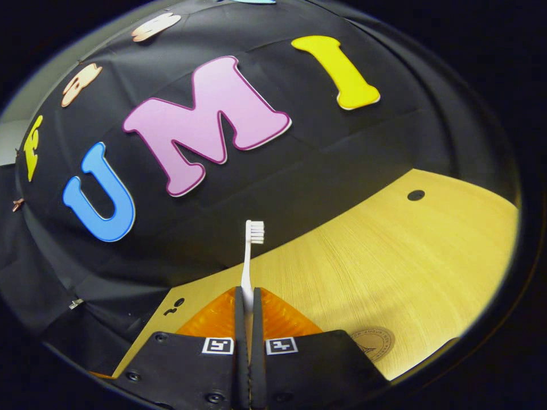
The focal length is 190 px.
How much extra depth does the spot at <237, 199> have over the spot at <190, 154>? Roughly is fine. Seen from the camera, the spot at <237, 199> lies further off than the spot at <190, 154> by about 8 cm.
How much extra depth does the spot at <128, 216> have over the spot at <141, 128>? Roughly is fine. Seen from the camera, the spot at <128, 216> lies further off than the spot at <141, 128> by about 8 cm.
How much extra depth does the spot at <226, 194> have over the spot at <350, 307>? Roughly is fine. Seen from the camera, the spot at <226, 194> lies further off than the spot at <350, 307> by about 21 cm.
